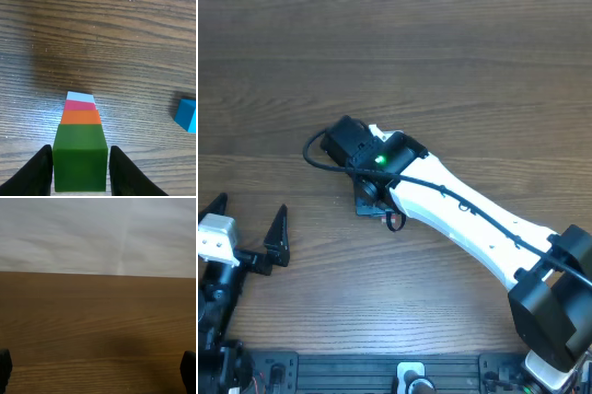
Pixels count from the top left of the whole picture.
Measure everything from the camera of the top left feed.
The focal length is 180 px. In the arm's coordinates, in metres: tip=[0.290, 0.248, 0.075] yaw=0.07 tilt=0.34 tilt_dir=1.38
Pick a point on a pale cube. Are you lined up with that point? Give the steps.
Pale cube: at (80, 97)
Where the gripper would land: (83, 152)
Gap right in the picture: about -0.002 m
Gap up in the picture: about 0.012 m
Picture right, in the arm's axes = (cos(yaw), sin(yaw)) = (cos(0.07), sin(0.07)) = (0.998, 0.070)
Picture up, in the arm's axes = (-sin(yaw), cos(yaw)) = (-0.070, 0.998)
Move = gap right * picture right + gap up * picture up = -0.002 * (0.998, 0.070) + 0.012 * (-0.070, 0.998) = (-0.003, 0.012) m
New position = tip + move = (0.290, 0.248) + (-0.003, 0.012) = (0.287, 0.260) m
Length of the move = sqrt((-0.003)^2 + 0.012^2) = 0.012 m
Lined up (within 0.02 m)? 0.012 < 0.02, so yes
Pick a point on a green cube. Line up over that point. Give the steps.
Green cube: at (78, 155)
Where the gripper would land: (83, 152)
Gap right in the picture: about -0.003 m
Gap up in the picture: about 0.005 m
Picture right, in the arm's axes = (cos(yaw), sin(yaw)) = (cos(0.07), sin(0.07)) = (0.998, 0.070)
Picture up, in the arm's axes = (-sin(yaw), cos(yaw)) = (-0.070, 0.998)
Move = gap right * picture right + gap up * picture up = -0.003 * (0.998, 0.070) + 0.005 * (-0.070, 0.998) = (-0.003, 0.005) m
New position = tip + move = (0.290, 0.248) + (-0.003, 0.005) = (0.287, 0.253) m
Length of the move = sqrt((-0.003)^2 + 0.005^2) = 0.006 m
Lined up before moving (within 0.02 m)? 0.006 < 0.02, so yes
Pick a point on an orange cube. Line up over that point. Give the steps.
Orange cube: at (80, 118)
Where the gripper would land: (83, 152)
Gap right in the picture: about -0.002 m
Gap up in the picture: about 0.012 m
Picture right, in the arm's axes = (cos(yaw), sin(yaw)) = (cos(0.07), sin(0.07)) = (0.998, 0.070)
Picture up, in the arm's axes = (-sin(yaw), cos(yaw)) = (-0.070, 0.998)
Move = gap right * picture right + gap up * picture up = -0.002 * (0.998, 0.070) + 0.012 * (-0.070, 0.998) = (-0.003, 0.012) m
New position = tip + move = (0.290, 0.248) + (-0.003, 0.012) = (0.287, 0.260) m
Length of the move = sqrt((-0.003)^2 + 0.012^2) = 0.012 m
Lined up before moving (within 0.02 m)? 0.012 < 0.02, so yes
